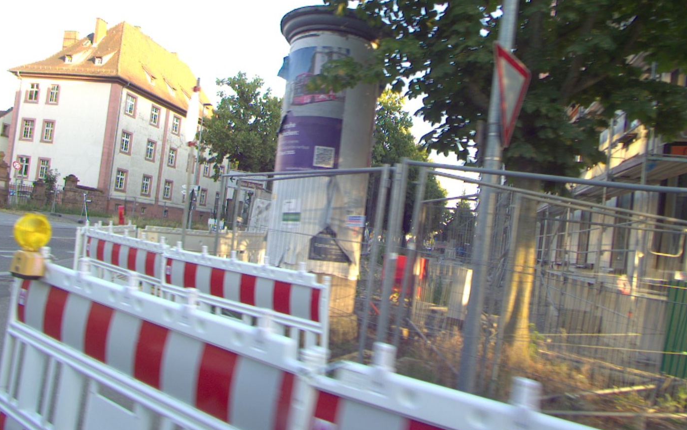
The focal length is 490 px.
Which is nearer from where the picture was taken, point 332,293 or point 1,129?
point 332,293

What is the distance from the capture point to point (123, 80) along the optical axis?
41.8 metres

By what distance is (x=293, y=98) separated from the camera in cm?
668

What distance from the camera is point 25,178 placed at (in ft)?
142

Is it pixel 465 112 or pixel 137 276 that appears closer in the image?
pixel 137 276

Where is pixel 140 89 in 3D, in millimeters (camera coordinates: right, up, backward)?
(-18471, 10918, -44257)

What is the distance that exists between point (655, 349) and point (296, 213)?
800 centimetres

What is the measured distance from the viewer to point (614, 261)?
12.5m

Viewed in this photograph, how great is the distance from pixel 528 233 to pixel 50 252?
38.2 ft

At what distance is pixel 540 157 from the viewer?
5195mm

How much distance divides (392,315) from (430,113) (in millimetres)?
3808

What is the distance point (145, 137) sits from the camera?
152 ft

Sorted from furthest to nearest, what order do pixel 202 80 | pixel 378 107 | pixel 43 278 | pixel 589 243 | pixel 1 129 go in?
pixel 1 129
pixel 589 243
pixel 43 278
pixel 378 107
pixel 202 80

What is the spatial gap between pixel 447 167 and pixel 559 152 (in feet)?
8.29

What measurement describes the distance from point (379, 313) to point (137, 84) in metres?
41.3

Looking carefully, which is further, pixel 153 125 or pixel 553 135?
pixel 153 125

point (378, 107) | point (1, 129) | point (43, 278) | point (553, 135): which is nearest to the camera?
point (553, 135)

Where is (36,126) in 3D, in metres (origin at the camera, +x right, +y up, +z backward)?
(-27.59, 7.64, -43.39)

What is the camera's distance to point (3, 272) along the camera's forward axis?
28.2 feet

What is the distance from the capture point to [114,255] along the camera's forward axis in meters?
5.81

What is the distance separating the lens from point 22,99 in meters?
44.0

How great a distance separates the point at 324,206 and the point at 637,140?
923 centimetres

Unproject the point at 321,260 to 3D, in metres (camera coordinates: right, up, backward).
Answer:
(-0.29, -0.57, -6.42)
